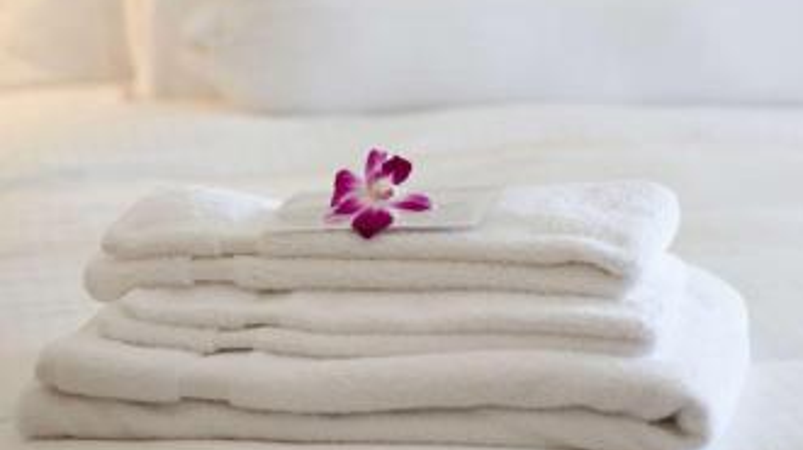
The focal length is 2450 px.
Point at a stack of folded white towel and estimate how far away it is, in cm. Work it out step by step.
Position in the image: (400, 329)
Endpoints: (42, 358), (743, 329)
Apparent span = √((743 − 42)² + (358 − 329)²) = 702 px
Real span ≈ 39.8 cm
Depth = focal length × real span ÷ apparent span = 2450 × 39.8 ÷ 702 = 138.9 cm
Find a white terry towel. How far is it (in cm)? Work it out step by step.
Position in the image: (407, 392)
Endpoints: (27, 400), (743, 378)
Apparent span = √((743 − 27)² + (400 − 378)²) = 716 px
Real span ≈ 40.1 cm
Depth = focal length × real span ÷ apparent span = 2450 × 40.1 ÷ 716 = 137.2 cm
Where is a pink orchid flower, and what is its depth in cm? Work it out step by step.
Position in the image: (373, 193)
Endpoints: (329, 215), (412, 169)
Apparent span = √((412 − 329)² + (215 − 169)²) = 95 px
Real span ≈ 5.6 cm
Depth = focal length × real span ÷ apparent span = 2450 × 5.6 ÷ 95 = 144.4 cm
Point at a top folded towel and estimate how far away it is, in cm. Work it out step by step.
Position in the image: (397, 256)
Endpoints: (91, 266), (675, 232)
Apparent span = √((675 − 91)² + (266 − 232)²) = 585 px
Real span ≈ 34.2 cm
Depth = focal length × real span ÷ apparent span = 2450 × 34.2 ÷ 585 = 143.2 cm
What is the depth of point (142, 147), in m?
2.144
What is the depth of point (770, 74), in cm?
236.8
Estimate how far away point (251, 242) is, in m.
1.433
